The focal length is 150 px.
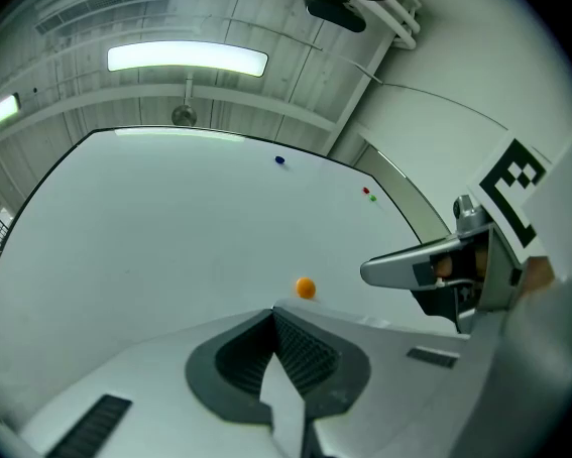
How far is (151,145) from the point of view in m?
0.264

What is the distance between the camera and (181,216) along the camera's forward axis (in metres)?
0.197

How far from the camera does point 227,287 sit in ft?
0.547

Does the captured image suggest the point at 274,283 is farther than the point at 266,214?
No

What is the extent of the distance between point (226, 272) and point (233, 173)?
219mm

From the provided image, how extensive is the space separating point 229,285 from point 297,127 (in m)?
1.742

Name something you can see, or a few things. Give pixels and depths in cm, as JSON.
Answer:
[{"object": "blue magnet", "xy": [279, 160], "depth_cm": 39.7}]

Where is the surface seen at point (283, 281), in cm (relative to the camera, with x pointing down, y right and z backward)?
(7.2, -0.2, -20.0)

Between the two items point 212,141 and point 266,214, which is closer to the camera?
point 266,214

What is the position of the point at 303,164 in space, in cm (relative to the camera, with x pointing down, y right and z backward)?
(-19.6, 5.4, -44.8)

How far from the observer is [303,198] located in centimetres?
33.6

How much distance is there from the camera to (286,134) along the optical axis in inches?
59.40

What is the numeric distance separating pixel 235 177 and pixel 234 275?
20.8 centimetres

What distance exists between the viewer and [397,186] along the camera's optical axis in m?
1.218

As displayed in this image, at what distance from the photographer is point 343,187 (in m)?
0.462

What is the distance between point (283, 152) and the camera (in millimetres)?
455

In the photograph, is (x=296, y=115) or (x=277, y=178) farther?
(x=296, y=115)

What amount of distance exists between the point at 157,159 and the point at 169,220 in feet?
0.600
